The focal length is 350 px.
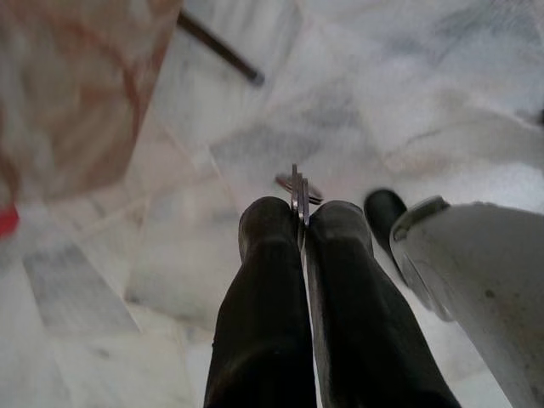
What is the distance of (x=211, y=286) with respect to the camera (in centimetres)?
72.0

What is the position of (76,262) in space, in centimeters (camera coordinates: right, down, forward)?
(-44.8, 14.4, 79.9)

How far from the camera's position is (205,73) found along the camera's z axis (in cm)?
64.7

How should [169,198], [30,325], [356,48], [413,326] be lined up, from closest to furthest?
[413,326], [356,48], [169,198], [30,325]

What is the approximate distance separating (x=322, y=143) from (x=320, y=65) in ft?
0.443

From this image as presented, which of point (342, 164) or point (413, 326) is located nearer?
point (413, 326)

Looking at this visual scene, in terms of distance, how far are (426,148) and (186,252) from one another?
50.1 cm

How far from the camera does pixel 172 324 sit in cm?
76.1

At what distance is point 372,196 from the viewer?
2.044 ft

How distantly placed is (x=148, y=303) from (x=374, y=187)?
1.774 feet

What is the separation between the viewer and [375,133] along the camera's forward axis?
0.606 m

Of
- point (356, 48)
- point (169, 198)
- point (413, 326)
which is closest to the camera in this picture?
point (413, 326)

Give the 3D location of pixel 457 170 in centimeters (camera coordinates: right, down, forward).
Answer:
(32.2, -5.1, 59.7)

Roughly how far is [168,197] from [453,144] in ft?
1.776

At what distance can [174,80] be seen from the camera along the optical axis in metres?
0.660

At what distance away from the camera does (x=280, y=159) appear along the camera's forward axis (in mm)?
647

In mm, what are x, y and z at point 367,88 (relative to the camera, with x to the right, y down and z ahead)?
(166, -191, 597)

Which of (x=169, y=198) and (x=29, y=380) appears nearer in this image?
(x=169, y=198)

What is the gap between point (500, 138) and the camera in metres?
0.577

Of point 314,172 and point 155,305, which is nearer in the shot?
point 314,172

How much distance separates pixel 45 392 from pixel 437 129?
1115 millimetres

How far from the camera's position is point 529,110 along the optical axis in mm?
563

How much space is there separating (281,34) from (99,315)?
730mm
